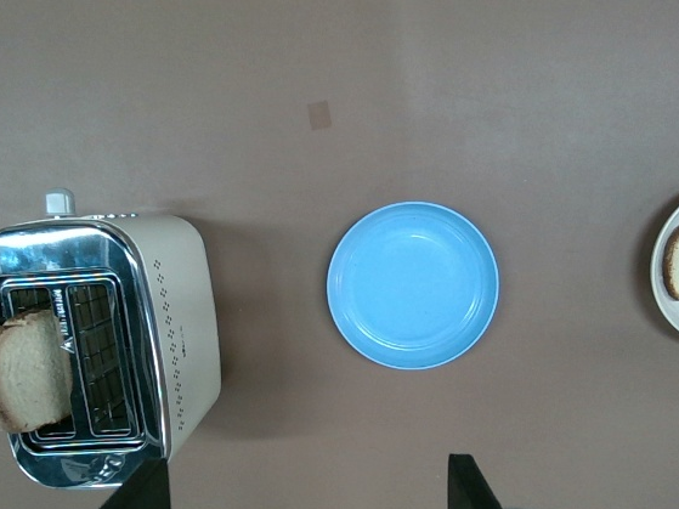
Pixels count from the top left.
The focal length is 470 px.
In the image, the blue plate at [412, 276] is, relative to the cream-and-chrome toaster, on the right.
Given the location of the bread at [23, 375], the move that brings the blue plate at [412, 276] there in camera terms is 0.350 m to the left, 0.087 m down and 0.166 m back.
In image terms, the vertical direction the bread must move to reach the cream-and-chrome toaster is up.
